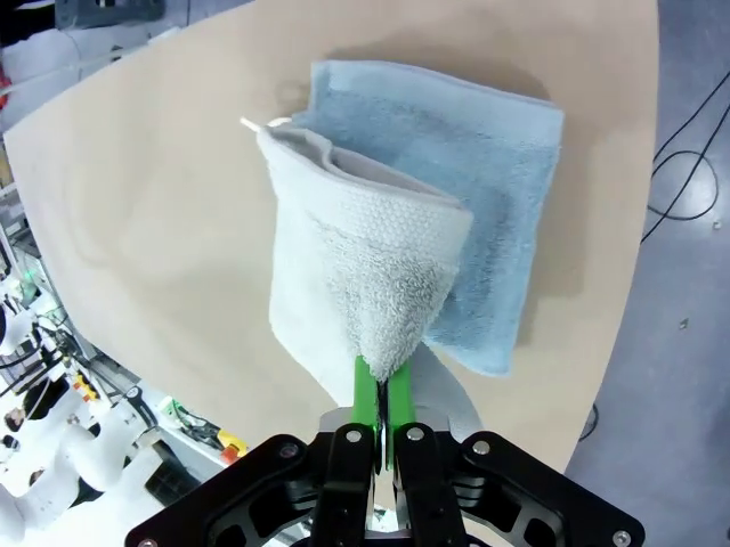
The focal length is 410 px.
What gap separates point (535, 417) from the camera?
303mm

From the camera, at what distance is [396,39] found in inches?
8.53

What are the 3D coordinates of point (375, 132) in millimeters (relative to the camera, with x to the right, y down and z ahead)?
(5, -89, 234)

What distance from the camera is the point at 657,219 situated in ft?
2.98

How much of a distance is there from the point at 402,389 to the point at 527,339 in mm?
172

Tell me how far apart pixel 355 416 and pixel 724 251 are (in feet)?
4.01

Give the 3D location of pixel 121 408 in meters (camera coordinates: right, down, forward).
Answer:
(-0.656, 0.336, 0.937)

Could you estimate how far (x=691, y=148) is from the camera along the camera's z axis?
0.77 meters

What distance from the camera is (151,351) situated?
0.68m

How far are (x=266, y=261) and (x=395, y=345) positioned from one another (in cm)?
25.6

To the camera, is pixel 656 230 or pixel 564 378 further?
pixel 656 230

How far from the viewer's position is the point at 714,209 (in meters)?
0.80

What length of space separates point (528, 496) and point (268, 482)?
0.06 metres

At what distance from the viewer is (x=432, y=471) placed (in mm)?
93

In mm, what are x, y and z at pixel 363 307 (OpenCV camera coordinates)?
(-1, 8, 144)

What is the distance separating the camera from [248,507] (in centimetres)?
8.9

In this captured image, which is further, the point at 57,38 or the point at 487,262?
the point at 57,38

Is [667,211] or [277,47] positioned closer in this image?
[277,47]

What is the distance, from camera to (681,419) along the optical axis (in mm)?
1116

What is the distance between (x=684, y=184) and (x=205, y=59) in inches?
43.16

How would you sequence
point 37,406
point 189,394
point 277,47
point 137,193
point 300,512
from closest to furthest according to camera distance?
point 300,512
point 277,47
point 137,193
point 189,394
point 37,406

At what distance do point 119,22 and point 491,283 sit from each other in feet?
5.86

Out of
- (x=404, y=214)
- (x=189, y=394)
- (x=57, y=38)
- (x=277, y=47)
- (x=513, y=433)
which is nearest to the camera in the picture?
(x=404, y=214)
